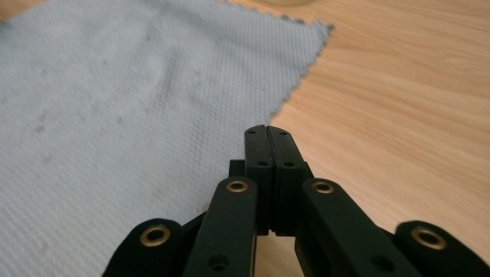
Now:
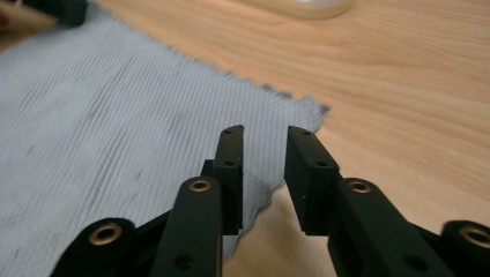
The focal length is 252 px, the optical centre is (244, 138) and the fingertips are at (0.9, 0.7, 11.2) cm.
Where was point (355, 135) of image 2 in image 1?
[306, 106]
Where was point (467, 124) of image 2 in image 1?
[403, 99]
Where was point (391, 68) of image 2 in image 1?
[347, 51]
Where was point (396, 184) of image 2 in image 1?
[337, 146]
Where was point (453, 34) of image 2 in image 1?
[406, 24]
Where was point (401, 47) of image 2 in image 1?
[359, 34]
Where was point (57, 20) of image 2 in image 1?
out of view
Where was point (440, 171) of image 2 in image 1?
[375, 137]
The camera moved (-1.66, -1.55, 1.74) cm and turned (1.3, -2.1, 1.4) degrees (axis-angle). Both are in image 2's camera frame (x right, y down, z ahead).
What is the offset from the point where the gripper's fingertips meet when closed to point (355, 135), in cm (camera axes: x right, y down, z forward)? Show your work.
In image 1: (306, 106)
Lens distortion: small
Without the rotation = (306, 106) rotated by (-1.3, 2.1, -1.4) degrees = (315, 110)
Parallax in x = 315 - 355 = -40 px
Pixels from centre = 315 - 244 = 71 px
Depth = (focal length × move right - pixels from centre × move ahead) / parallax = (252 × (-1.66) - 71 × 1.74) / (-40) = (-418.32 - 123.54) / (-40) = -541.86 / (-40) = 13.5 cm
Right of the camera = (x - centre x) × depth / focal length = (355 - 244) × 13.5 / 252 = 5.9 cm
Down from the camera = (y - centre y) × depth / focal length = (135 - 138) × 13.5 / 252 = -0.2 cm
Offset = (right, down, depth) - fingertips = (5.9, -0.2, 13.5) - (0.9, 0.7, 11.2) = (5.0, -0.9, 2.3) cm
Would closing now pinch that exact spot? no
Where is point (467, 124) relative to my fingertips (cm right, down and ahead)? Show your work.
In image 1: (403, 99)
Lens distortion: small
Without the rotation = (403, 99) rotated by (-1.3, 2.1, -1.4) degrees = (415, 100)
Parallax in x = 415 - 467 = -52 px
Pixels from centre = 415 - 244 = 171 px
Depth = (focal length × move right - pixels from centre × move ahead) / parallax = (252 × (-1.66) - 171 × 1.74) / (-52) = (-418.32 - 297.54) / (-52) = -715.86 / (-52) = 13.8 cm
Right of the camera = (x - centre x) × depth / focal length = (467 - 244) × 13.8 / 252 = 12.2 cm
Down from the camera = (y - centre y) × depth / focal length = (124 - 138) × 13.8 / 252 = -0.8 cm
Offset = (right, down, depth) - fingertips = (12.2, -0.8, 13.8) - (0.9, 0.7, 11.2) = (11.3, -1.5, 2.6) cm
Would closing now pinch that exact spot? no
